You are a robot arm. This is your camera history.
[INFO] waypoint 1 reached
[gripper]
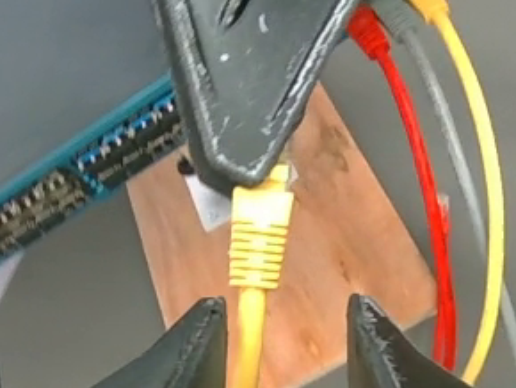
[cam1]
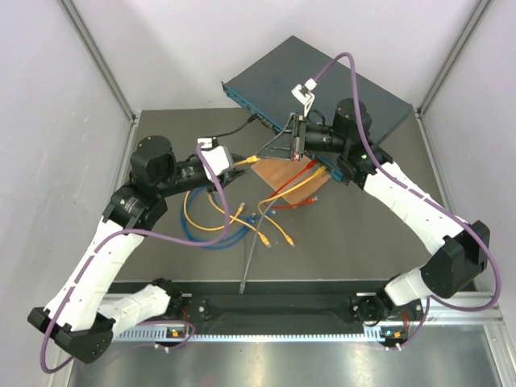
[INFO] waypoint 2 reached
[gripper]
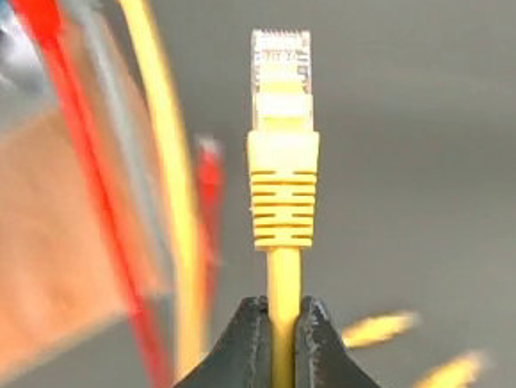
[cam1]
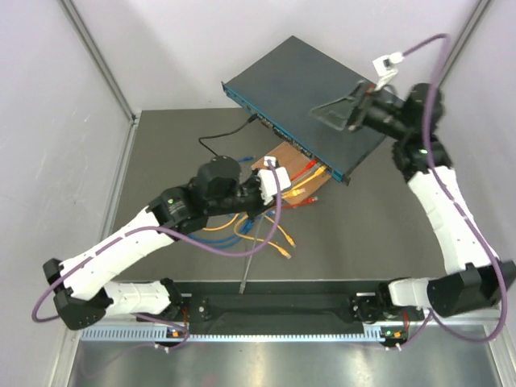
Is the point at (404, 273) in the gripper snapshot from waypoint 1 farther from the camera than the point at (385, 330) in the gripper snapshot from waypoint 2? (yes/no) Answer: yes
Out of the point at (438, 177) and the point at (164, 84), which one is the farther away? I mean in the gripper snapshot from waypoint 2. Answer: point at (438, 177)
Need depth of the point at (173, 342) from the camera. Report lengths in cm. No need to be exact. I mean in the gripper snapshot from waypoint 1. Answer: 11
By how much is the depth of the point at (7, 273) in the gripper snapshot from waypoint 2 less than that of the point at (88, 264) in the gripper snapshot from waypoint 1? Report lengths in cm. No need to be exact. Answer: 20
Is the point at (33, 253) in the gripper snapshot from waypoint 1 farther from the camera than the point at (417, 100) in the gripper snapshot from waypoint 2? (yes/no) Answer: yes
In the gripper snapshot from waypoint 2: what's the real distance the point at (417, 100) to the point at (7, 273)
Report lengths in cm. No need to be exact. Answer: 31
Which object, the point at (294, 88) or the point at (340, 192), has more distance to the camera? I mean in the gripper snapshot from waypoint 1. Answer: point at (340, 192)
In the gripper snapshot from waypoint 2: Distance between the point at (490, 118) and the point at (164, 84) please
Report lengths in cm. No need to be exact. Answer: 31
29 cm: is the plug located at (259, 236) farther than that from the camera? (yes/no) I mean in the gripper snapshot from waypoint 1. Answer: no
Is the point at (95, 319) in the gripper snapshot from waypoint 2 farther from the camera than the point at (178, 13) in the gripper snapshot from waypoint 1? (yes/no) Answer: yes
